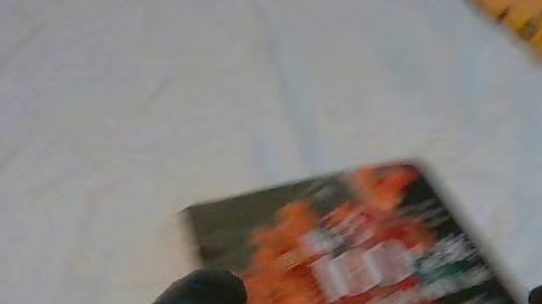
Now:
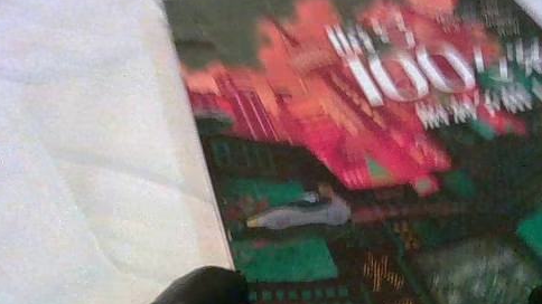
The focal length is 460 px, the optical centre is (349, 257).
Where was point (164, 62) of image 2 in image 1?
out of view
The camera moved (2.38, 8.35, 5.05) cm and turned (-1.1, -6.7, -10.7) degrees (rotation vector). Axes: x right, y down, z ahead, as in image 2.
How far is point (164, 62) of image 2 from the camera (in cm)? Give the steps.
In image 1: out of view, so can't triangulate
Depth ≈ 15.3 cm
